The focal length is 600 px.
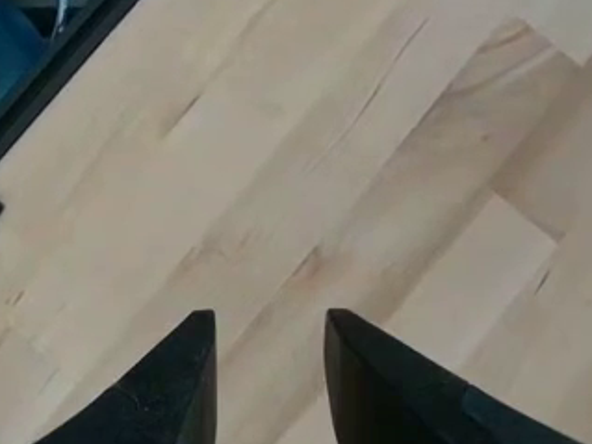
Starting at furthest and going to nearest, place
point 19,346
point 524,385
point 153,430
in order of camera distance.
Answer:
point 524,385 → point 19,346 → point 153,430

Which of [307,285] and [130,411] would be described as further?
[307,285]

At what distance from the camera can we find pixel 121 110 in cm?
30.0

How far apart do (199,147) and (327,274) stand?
9.0cm

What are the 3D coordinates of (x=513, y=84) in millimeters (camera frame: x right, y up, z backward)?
(109, 70, -323)

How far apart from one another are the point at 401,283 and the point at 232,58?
14.2cm

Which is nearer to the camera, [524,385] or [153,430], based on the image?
[153,430]

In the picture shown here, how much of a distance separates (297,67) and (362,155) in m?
0.055

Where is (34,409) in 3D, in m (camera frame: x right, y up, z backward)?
(-0.130, -0.093, -0.286)

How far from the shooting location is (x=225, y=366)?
299 millimetres

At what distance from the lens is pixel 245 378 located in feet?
0.982

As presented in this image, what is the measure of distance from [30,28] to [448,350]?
480mm

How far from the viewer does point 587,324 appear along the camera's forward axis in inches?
12.59

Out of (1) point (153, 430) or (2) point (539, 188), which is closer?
(1) point (153, 430)

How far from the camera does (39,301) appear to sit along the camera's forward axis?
0.290 m

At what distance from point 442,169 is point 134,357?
18.1cm

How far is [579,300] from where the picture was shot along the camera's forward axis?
32.0cm

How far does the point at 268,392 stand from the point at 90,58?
19.1 cm

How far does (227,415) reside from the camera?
0.975 ft

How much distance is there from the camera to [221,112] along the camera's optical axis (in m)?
0.306

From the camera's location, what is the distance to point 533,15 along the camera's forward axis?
0.327 meters

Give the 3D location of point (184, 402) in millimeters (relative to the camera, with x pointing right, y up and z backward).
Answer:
(-13, -21, -69)

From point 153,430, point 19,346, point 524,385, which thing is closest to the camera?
point 153,430
